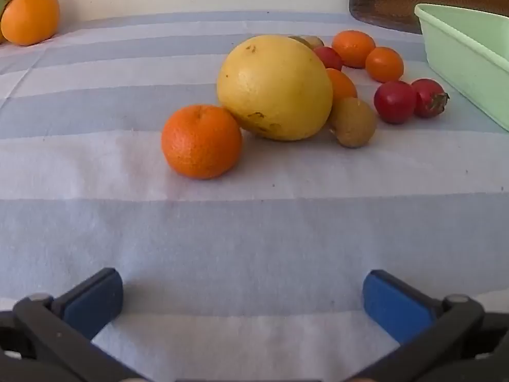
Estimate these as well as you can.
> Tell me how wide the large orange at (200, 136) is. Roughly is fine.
41 mm
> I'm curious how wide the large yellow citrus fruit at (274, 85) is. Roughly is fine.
62 mm
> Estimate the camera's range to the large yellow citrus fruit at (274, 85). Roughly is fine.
186 mm
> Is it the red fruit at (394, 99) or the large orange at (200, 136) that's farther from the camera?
the red fruit
